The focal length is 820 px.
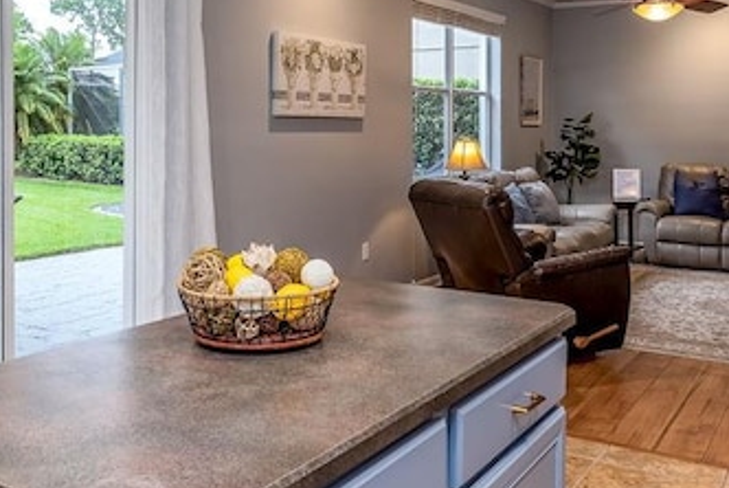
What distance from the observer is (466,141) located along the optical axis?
6.15 m

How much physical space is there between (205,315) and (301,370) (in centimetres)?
21

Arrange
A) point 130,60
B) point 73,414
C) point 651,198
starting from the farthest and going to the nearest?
1. point 651,198
2. point 130,60
3. point 73,414

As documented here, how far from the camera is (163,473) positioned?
1002mm

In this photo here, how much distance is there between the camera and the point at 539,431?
1730mm

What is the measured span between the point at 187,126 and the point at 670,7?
11.4 feet

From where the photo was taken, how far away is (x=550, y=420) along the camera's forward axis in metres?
1.79

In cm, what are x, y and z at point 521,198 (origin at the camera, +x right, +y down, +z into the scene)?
(125, -37, 658)

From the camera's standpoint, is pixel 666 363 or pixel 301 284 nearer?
pixel 301 284

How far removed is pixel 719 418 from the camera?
3767 mm

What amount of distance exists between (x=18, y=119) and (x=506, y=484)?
2.64 m

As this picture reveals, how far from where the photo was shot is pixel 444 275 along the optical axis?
16.9 ft

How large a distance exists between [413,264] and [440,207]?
1.61 m

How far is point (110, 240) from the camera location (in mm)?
3863

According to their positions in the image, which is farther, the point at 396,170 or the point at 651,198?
the point at 651,198

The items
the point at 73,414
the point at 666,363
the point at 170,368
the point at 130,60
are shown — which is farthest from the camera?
the point at 666,363

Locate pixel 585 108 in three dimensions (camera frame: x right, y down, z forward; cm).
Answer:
(236, -145, 871)

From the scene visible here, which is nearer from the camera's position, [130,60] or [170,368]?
[170,368]

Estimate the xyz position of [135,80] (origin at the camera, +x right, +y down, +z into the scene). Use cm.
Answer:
(-107, -77, 375)

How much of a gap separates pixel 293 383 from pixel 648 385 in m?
3.28

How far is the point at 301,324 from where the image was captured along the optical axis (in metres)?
1.49

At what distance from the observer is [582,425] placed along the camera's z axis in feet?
12.1

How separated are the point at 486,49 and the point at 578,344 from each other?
3.85 metres
